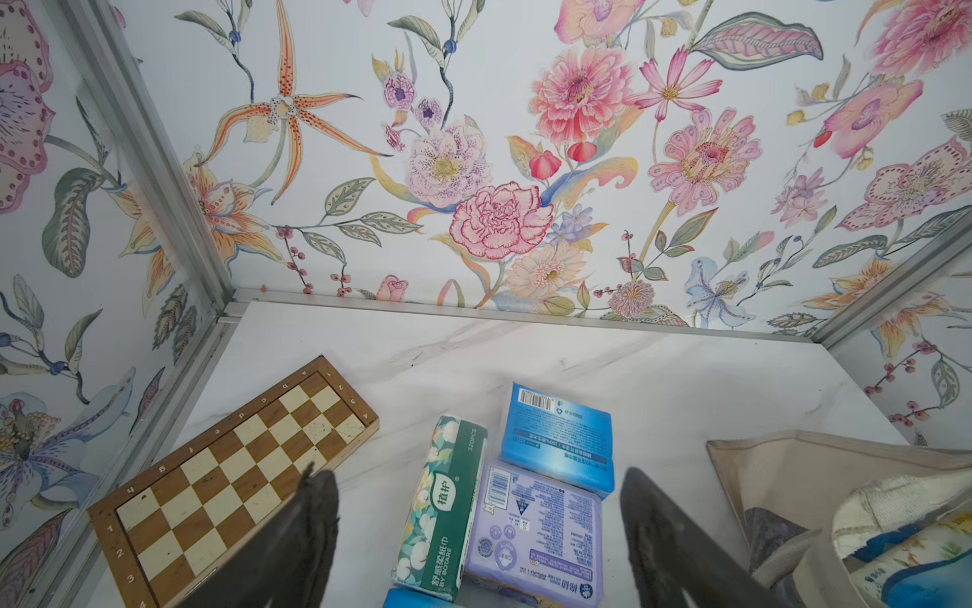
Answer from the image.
- range to the wooden chessboard at pixel [227, 473] from gripper tips (cm): 38.5
- lateral and vertical gripper move to the green-white pack at pixel [444, 506] (cm): left 3.4; down 21.2
- jaw tips to the green-white pack at pixel [444, 506] forward along the approach axis (cm): 13.4
